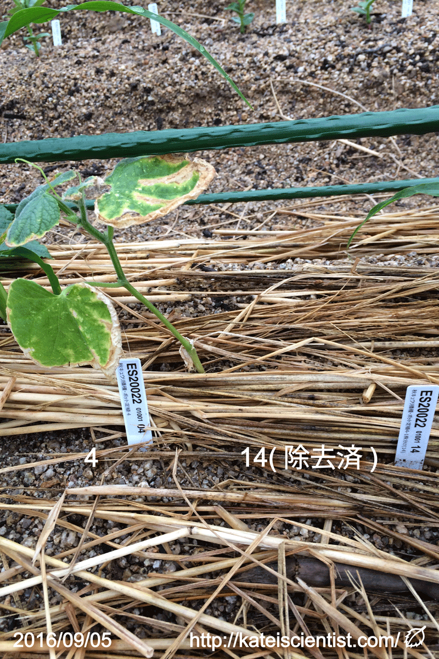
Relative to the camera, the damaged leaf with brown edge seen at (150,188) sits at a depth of 41 centimetres.
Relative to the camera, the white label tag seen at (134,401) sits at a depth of 48 centimetres.
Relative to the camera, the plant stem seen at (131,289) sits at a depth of 44 centimetres.
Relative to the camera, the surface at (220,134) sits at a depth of 46 centimetres.
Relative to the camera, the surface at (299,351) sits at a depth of 56 centimetres.
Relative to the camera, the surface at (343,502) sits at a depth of 46 centimetres.
